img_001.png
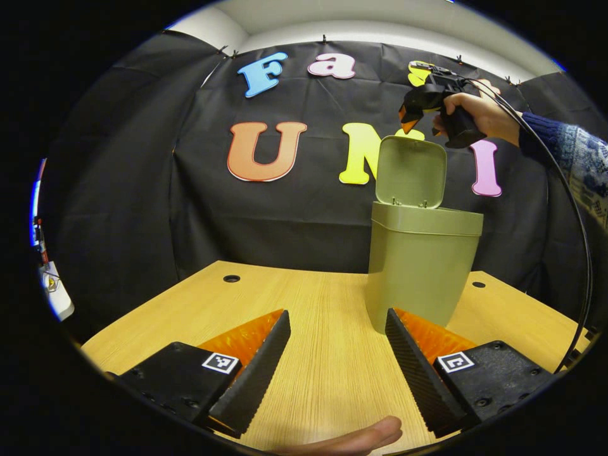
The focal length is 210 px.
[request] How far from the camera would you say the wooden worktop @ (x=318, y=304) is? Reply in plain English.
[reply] Its depth is about 472 mm.
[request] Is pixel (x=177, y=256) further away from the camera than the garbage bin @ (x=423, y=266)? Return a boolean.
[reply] True
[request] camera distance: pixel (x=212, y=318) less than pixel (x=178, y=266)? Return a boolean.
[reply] True
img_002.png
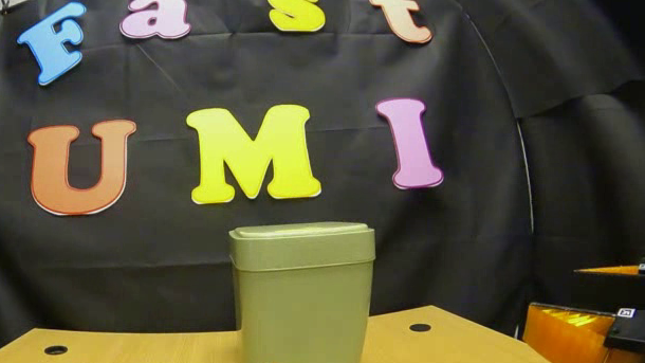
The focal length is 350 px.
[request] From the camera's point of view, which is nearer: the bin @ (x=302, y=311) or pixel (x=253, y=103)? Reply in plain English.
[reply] The bin @ (x=302, y=311).
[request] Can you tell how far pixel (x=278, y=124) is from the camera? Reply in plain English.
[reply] 988 mm from the camera.
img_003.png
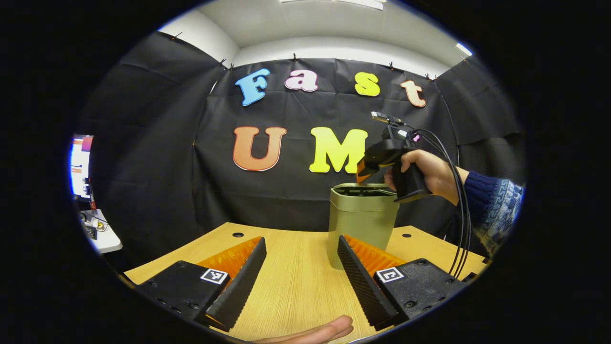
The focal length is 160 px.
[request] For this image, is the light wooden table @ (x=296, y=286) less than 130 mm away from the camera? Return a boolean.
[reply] False
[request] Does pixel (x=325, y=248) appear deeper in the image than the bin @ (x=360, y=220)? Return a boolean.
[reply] True
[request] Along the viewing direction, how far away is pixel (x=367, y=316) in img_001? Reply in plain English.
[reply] Estimated at 407 mm.
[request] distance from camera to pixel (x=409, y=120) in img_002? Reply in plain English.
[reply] The camera is 1008 mm from pixel (x=409, y=120) in img_002.
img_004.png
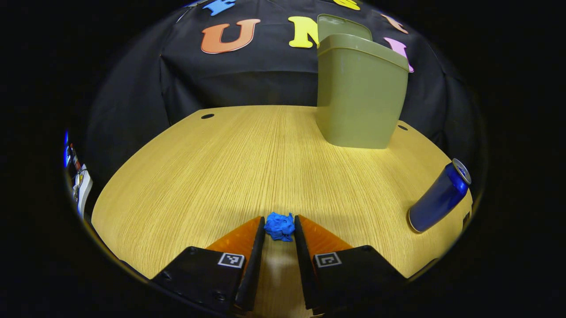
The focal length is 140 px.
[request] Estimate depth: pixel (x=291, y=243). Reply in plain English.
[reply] Maybe 129 mm.
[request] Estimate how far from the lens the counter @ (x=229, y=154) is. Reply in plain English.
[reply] It's 265 mm away.
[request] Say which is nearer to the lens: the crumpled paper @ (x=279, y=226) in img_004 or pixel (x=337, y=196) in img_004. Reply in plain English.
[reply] It looks like the crumpled paper @ (x=279, y=226) in img_004 is nearer.
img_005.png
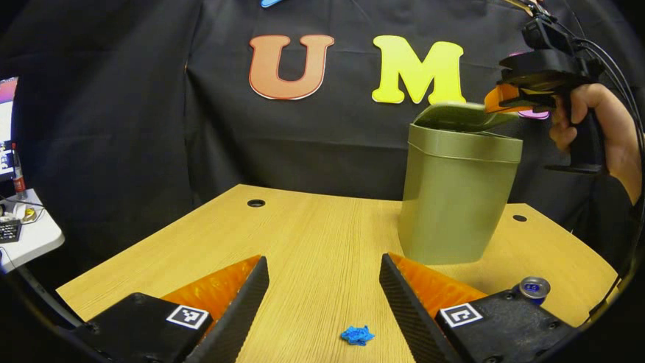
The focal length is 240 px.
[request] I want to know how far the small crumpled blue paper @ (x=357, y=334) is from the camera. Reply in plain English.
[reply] Estimated at 238 mm.
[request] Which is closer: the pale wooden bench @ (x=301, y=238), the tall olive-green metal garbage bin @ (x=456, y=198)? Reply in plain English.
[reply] The tall olive-green metal garbage bin, by the look of it.
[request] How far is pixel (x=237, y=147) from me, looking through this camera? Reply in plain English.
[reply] Roughly 829 mm from the viewpoint.
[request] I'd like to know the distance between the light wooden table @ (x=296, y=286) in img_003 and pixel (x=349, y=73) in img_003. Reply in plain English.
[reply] Looks like 1420 mm.
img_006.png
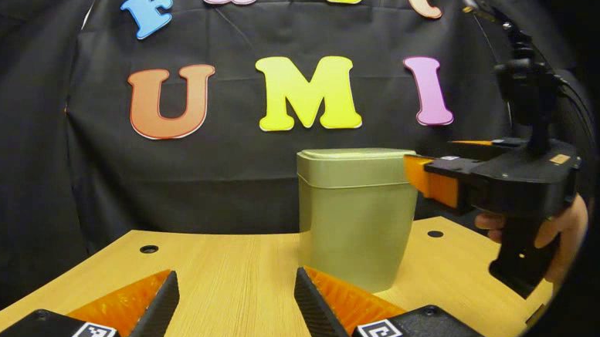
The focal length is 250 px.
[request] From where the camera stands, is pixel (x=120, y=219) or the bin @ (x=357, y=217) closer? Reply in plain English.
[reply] That would be the bin @ (x=357, y=217).
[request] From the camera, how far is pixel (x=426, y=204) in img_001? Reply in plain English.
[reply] Its depth is about 454 mm.
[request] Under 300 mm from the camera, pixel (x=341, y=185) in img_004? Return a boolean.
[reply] True
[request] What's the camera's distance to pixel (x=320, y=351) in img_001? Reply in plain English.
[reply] Estimated at 298 mm.
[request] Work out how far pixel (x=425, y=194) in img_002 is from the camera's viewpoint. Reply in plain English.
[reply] Maybe 989 mm.
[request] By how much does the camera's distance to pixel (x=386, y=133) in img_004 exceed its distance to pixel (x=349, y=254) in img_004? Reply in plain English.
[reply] by 199 mm
